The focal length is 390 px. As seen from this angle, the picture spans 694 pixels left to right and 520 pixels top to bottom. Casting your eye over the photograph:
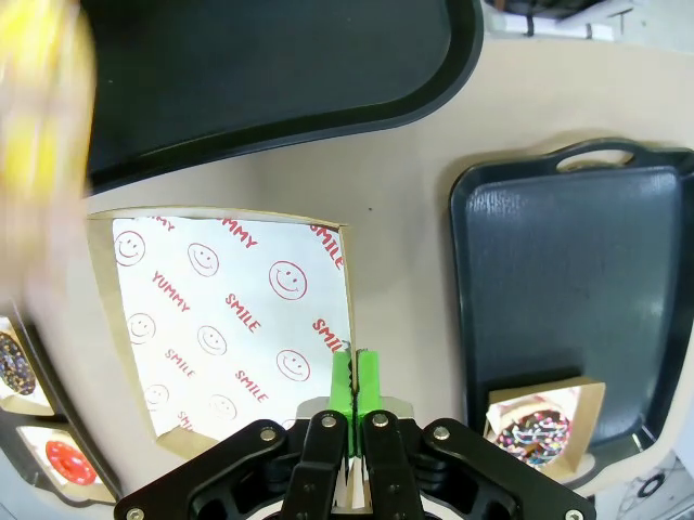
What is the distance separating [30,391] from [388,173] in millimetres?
512

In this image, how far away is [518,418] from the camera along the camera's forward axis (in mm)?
345

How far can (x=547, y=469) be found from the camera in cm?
38.4

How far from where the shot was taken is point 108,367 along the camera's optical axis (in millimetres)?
392

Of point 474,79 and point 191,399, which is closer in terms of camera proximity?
point 191,399

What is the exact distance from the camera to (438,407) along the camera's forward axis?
38.9 centimetres

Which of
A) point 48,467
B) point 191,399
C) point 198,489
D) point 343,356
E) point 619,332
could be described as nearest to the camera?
point 198,489

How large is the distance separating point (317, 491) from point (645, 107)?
16.03 inches

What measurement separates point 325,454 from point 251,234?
0.08 metres

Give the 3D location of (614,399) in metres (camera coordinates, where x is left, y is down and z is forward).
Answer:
(-0.322, 0.157, 0.379)

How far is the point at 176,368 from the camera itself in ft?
0.58

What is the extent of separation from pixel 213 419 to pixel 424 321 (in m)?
0.22

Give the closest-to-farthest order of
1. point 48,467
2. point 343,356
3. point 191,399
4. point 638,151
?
1. point 343,356
2. point 191,399
3. point 638,151
4. point 48,467

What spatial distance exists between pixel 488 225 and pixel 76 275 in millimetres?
416

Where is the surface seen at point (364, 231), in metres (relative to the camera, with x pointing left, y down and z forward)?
(-0.014, -0.032, 0.329)

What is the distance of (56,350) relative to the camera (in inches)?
15.34

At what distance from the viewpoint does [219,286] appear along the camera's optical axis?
15.2 centimetres

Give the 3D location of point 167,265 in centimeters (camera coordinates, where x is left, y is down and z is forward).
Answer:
(7.7, -0.1, 15.6)

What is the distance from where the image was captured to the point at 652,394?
378 millimetres

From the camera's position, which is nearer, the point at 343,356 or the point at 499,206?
the point at 343,356

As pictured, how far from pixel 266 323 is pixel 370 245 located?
192 millimetres

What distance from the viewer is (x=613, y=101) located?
277 millimetres
